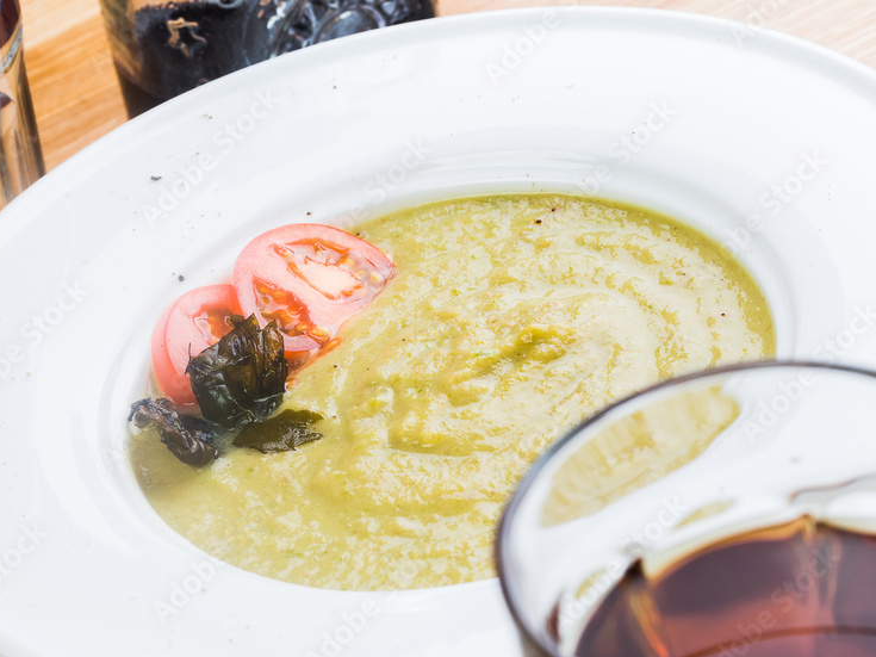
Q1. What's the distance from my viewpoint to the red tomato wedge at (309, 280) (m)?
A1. Approximately 0.464 m.

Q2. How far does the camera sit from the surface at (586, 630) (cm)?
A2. Approximately 27.8 cm.

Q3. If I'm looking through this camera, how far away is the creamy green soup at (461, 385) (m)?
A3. Approximately 0.428 m.

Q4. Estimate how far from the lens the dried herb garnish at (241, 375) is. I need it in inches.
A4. Approximately 17.0 in.

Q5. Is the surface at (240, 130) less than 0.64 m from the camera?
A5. Yes.

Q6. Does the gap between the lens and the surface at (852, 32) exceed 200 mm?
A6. Yes.

